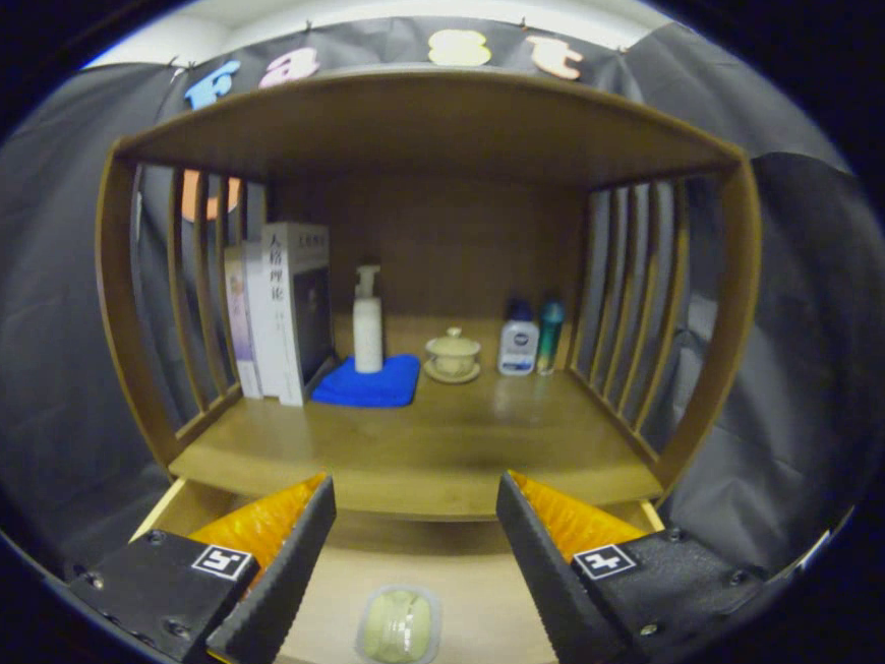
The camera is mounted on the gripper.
I'm curious how wide the small pot is.
A: 7.5 cm
B: 16.2 cm
C: 34.9 cm
D: 75.1 cm
A
Could you work out the distance between the small pot at 451,349 and the white spray bottle at 369,359?
A: 12.9 cm
B: 20.8 cm
C: 33.5 cm
A
How far does the white spray bottle lie from the point of view of this shot?
A: 73.3 cm
B: 51.9 cm
B
